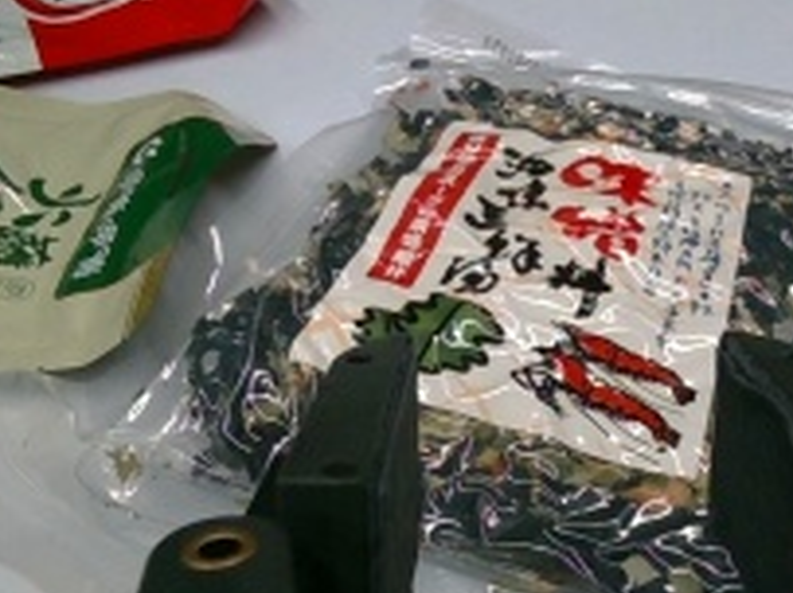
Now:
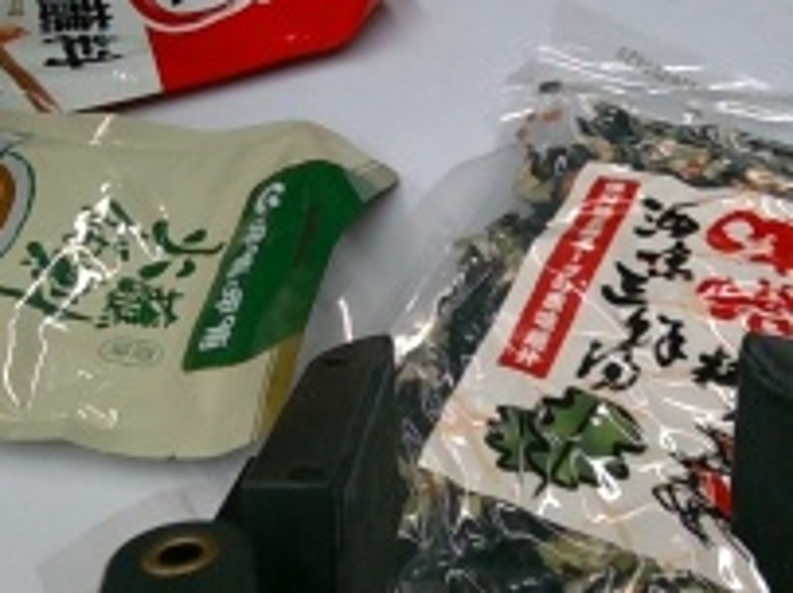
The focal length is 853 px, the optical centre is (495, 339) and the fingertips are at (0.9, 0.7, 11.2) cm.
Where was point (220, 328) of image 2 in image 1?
[95, 258]
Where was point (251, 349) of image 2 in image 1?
[123, 270]
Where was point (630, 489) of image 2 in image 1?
[490, 372]
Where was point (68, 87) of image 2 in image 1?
out of view
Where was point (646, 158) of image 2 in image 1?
[507, 119]
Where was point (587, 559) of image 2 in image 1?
[450, 431]
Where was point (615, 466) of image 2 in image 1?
[475, 354]
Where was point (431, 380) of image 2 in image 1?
[302, 288]
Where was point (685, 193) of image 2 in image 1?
[542, 144]
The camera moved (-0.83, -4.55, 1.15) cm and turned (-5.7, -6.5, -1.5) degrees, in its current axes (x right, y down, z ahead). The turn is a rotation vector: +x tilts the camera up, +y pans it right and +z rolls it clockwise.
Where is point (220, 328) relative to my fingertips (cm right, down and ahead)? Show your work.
Match in image 1: (95, 258)
Lens distortion: small
Without the rotation = (95, 258) rotated by (5.7, 6.5, 1.5) degrees = (206, 168)
Disparity in y = 168 − 328 = -160 px
Pixels from centre = 168 − 339 = -171 px
Depth = (focal length × move down − pixels from centre × move ahead) ÷ disparity = (853 × (-4.55) − (-171) × 1.15) ÷ (-160) = (-3881.15 − (-196.65)) ÷ (-160) = -3684.5 ÷ (-160) = 23.0 cm
Right of the camera = (x − centre x) × depth ÷ focal length = (220 − 495) × 23.0 ÷ 853 = -7.4 cm
Down from the camera = (y − centre y) × depth ÷ focal length = (328 − 339) × 23.0 ÷ 853 = -0.3 cm
From the fingertips = (right, down, depth) − fingertips = (-7.4, -0.3, 23.0) − (0.9, 0.7, 11.2) = (-8.3, -1.0, 11.8) cm
Is that point where the fingertips would close? no
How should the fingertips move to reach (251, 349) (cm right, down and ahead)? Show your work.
Match in image 1: (123, 270)
Lens distortion: small
Without the rotation = (123, 270) rotated by (5.7, 6.5, 1.5) degrees = (232, 180)
Disparity in y = 180 − 349 = -169 px
Pixels from centre = 180 − 339 = -159 px
Depth = (focal length × move down − pixels from centre × move ahead) ÷ disparity = (853 × (-4.55) − (-159) × 1.15) ÷ (-169) = (-3881.15 − (-182.85)) ÷ (-169) = -3698.3 ÷ (-169) = 21.9 cm
Right of the camera = (x − centre x) × depth ÷ focal length = (251 − 495) × 21.9 ÷ 853 = -6.3 cm
Down from the camera = (y − centre y) × depth ÷ focal length = (349 − 339) × 21.9 ÷ 853 = 0.3 cm
From the fingertips = (right, down, depth) − fingertips = (-6.3, 0.3, 21.9) − (0.9, 0.7, 11.2) = (-7.2, -0.4, 10.7) cm
Is that point where the fingertips would close? no
